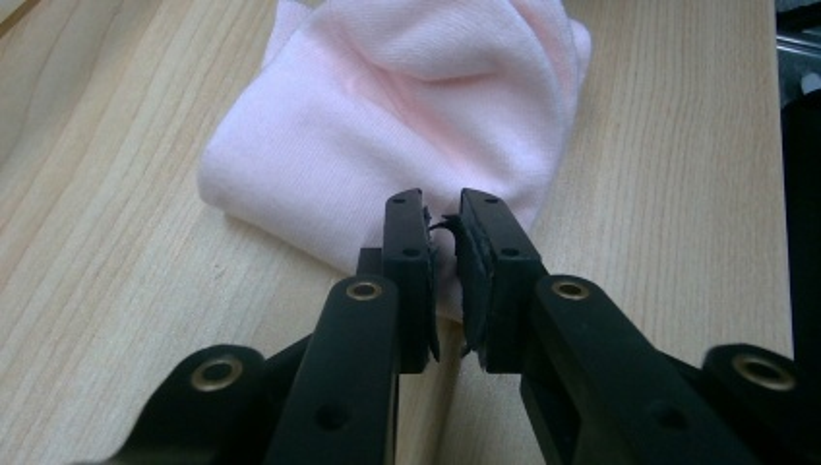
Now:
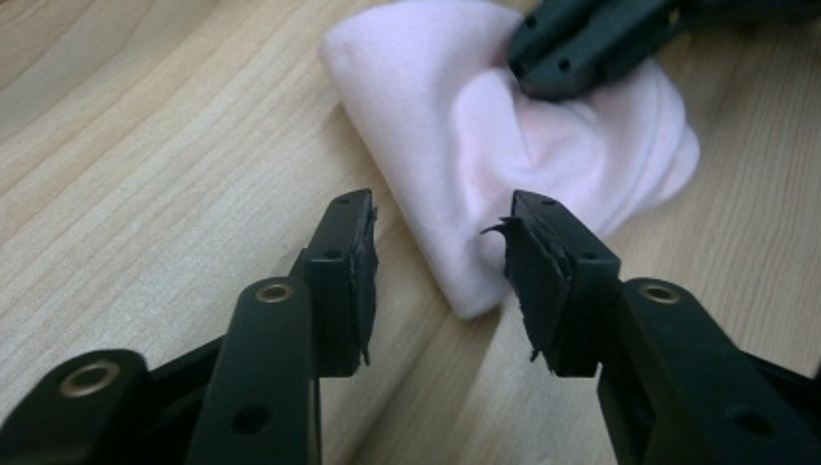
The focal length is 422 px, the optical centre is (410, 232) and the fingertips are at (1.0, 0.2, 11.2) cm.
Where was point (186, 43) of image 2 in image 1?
[77, 112]
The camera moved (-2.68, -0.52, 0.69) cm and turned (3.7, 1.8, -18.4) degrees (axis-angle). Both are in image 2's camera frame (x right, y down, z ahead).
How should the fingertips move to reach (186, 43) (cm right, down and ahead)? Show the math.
In image 1: (77, 112)
Lens distortion: small
Without the rotation = (77, 112) rotated by (-3.7, -1.8, 18.4) degrees = (115, 38)
Shift in x = 115 - 186 = -71 px
Pixels from centre = 115 - 410 = -295 px
Depth = (focal length * move right - pixels from centre * move ahead) / shift = (422 * (-2.68) - (-295) * 0.69) / (-71) = (-1130.96 - (-203.55)) / (-71) = -927.41 / (-71) = 13.1 cm
Right of the camera = (x - centre x) * depth / focal length = (186 - 410) * 13.1 / 422 = -7.0 cm
Down from the camera = (y - centre y) * depth / focal length = (43 - 232) * 13.1 / 422 = -5.9 cm
From the fingertips = (right, down, depth) - fingertips = (-7.0, -5.9, 13.1) - (1.0, 0.2, 11.2) = (-8.0, -6.1, 1.9) cm
Between the fingers? no
